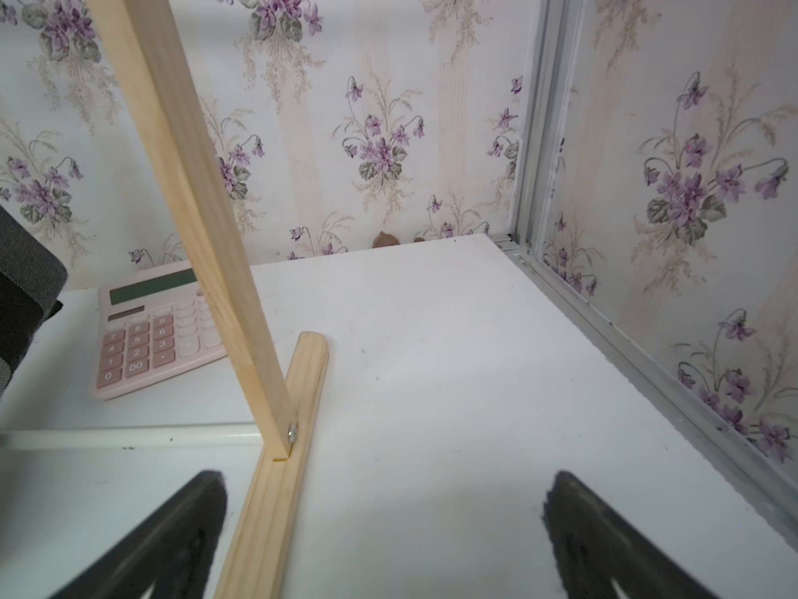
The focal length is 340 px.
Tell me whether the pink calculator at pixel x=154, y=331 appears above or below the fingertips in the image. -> above
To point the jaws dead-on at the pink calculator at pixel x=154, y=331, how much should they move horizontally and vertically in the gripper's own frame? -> left by 22.4 cm, then down by 8.9 cm
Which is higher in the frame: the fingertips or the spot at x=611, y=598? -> the fingertips
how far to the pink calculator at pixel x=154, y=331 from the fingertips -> 32.7 cm
